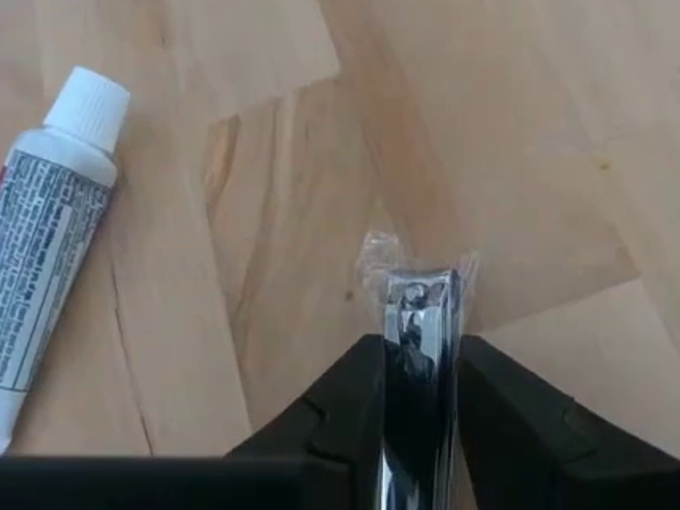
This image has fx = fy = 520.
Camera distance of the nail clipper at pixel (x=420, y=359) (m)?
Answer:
0.103 metres
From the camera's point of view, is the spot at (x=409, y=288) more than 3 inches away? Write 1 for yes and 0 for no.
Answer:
1
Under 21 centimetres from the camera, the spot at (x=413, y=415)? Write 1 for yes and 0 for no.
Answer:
1
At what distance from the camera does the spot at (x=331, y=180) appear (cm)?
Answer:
13.3 centimetres
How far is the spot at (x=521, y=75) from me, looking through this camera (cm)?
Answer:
12.7 centimetres
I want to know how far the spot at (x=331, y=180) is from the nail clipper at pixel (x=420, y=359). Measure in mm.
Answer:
53 millimetres
